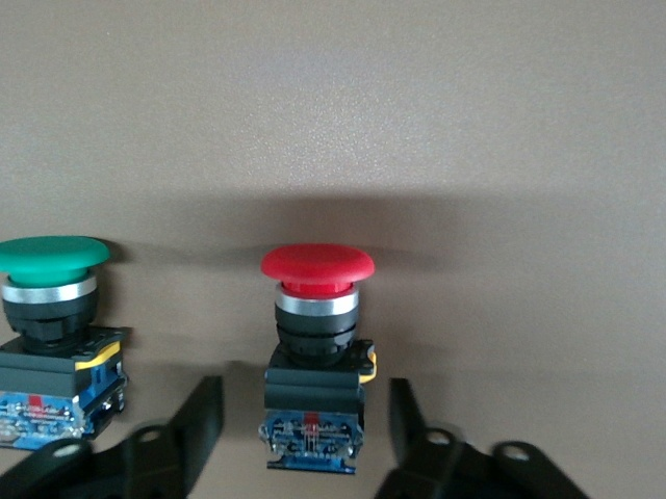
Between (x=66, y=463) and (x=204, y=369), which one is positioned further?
(x=204, y=369)

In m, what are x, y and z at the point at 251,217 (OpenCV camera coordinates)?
(-0.033, -0.013, 0.158)

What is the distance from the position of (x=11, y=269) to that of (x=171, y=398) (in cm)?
7.9

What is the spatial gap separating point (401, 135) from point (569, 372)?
0.377 ft

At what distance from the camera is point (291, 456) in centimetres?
14.5

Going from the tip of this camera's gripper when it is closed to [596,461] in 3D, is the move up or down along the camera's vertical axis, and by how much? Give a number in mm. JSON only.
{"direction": "down", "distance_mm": 27}

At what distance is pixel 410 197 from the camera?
0.15 metres

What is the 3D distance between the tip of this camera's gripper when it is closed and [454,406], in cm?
6.0

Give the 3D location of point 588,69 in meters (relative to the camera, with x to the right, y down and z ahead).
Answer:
(0.089, -0.064, 0.141)

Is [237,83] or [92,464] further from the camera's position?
[237,83]

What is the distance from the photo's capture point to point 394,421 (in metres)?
0.14

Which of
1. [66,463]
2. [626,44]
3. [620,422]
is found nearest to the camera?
[66,463]

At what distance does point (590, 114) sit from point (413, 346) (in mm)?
108

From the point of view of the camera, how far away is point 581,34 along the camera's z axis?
139 millimetres

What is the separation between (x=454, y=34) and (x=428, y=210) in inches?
2.48

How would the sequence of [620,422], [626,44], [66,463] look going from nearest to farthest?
[66,463] < [626,44] < [620,422]

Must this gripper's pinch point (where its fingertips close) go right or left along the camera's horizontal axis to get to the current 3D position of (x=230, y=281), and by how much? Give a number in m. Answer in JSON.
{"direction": "left", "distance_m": 0.032}

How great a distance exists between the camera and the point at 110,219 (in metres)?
0.16

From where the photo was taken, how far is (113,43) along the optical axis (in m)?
0.15

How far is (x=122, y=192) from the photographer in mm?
160

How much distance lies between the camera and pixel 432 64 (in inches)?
5.67

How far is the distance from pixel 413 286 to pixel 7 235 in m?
0.17

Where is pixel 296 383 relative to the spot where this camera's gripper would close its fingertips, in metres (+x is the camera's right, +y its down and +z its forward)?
(-0.003, -0.014, -0.024)

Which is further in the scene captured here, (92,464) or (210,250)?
(210,250)

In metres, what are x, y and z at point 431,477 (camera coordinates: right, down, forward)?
(0.022, 0.052, 0.092)

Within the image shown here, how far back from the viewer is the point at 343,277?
5.20 inches

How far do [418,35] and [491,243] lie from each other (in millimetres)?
81
